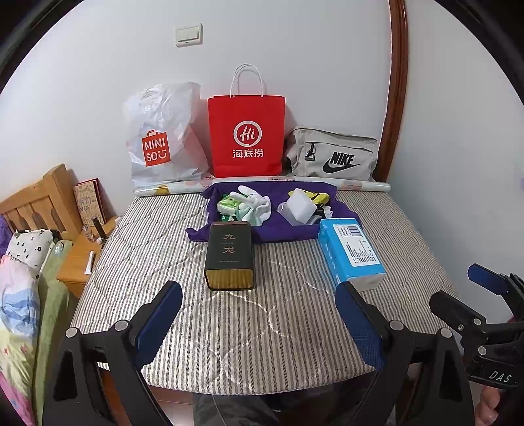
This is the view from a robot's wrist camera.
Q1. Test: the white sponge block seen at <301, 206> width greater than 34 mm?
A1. Yes

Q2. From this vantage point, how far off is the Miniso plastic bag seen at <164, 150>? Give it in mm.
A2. About 499 mm from the camera.

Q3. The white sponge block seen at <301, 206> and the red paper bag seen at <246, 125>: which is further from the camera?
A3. The red paper bag is further away.

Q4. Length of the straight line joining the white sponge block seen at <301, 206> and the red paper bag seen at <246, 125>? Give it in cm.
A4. 30.2 cm

